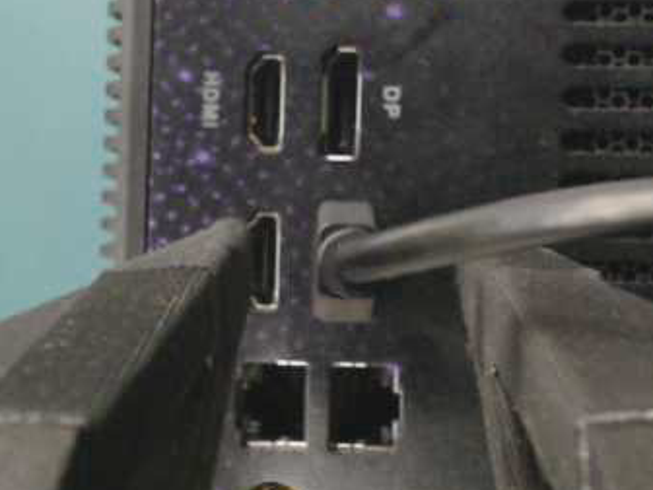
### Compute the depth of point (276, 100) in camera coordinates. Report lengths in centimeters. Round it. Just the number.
20

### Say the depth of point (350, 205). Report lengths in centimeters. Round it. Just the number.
20

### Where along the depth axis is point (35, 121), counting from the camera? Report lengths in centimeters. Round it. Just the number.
41

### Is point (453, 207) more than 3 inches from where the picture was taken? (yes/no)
yes

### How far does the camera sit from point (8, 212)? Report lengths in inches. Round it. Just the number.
16

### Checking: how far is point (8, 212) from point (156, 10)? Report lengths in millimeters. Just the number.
224

